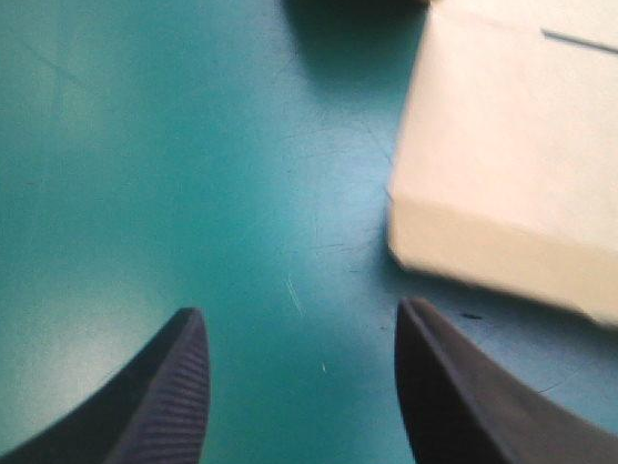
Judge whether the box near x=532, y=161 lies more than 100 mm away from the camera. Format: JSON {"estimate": true}
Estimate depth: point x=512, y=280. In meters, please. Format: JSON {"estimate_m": 0.278}
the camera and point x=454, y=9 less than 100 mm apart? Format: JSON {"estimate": false}
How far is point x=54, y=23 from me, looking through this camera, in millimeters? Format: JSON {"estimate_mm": 311}
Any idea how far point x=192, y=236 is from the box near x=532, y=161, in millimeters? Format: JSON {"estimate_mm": 181}
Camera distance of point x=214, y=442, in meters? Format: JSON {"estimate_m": 0.273}
